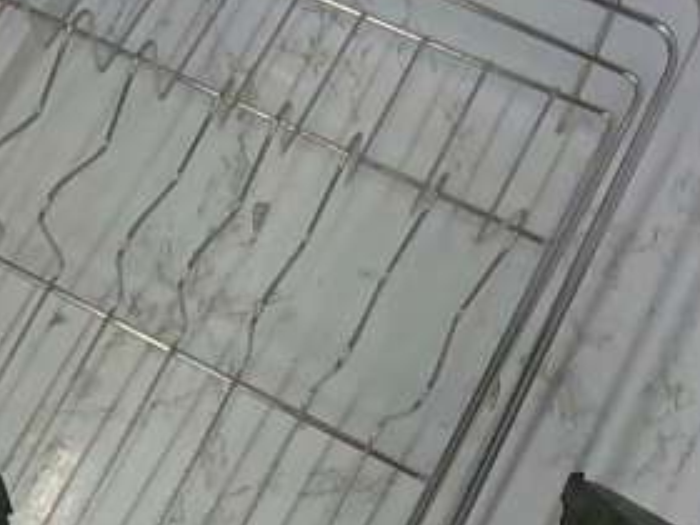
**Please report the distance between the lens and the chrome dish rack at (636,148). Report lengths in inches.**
~14.2 inches.

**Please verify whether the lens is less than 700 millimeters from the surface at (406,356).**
Yep.

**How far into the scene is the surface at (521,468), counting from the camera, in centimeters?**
~39.8 centimeters.

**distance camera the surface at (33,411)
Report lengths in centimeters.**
~41.4 centimeters.

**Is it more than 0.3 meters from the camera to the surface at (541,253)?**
Yep.

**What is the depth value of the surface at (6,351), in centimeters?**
~42.3 centimeters.

